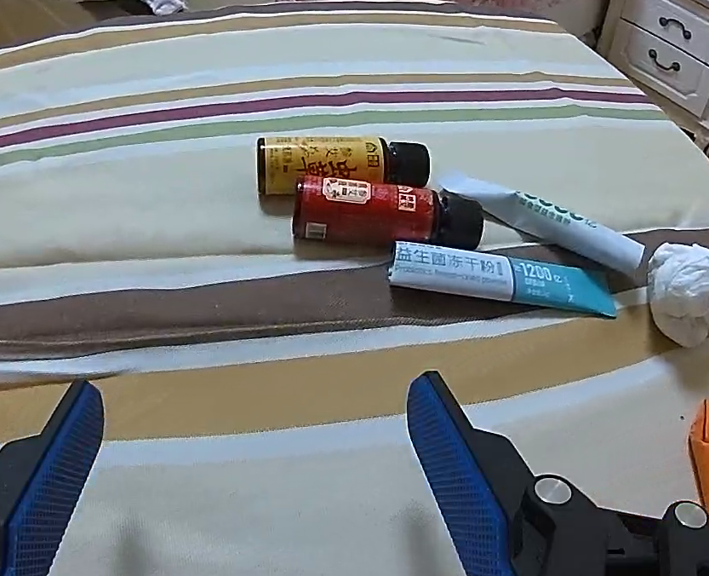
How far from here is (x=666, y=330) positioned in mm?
180

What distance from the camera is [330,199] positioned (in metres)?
0.18

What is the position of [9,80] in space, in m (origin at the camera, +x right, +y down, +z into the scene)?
(-0.218, -0.134, 0.264)

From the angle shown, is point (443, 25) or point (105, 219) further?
point (443, 25)

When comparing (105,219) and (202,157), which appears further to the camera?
(202,157)

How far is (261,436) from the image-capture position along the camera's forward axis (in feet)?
0.48

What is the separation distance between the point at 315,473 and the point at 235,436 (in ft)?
0.08

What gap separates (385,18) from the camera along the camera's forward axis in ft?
1.15

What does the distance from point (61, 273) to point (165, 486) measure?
0.306ft

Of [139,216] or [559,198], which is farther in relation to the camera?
[559,198]

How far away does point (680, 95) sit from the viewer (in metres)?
1.48

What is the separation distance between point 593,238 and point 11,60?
1.216 ft

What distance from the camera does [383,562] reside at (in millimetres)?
128

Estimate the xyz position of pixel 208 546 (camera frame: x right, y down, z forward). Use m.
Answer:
(-0.036, 0.070, 0.124)

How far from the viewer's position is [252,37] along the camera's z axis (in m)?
0.31

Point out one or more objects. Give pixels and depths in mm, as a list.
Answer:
- yellow-labelled bottle [336, 166]: 203 mm
- red-labelled bottle [382, 212]: 186 mm
- pale tube [544, 220]: 205 mm

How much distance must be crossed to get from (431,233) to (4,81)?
0.28 metres

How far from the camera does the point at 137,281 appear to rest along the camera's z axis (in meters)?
0.18
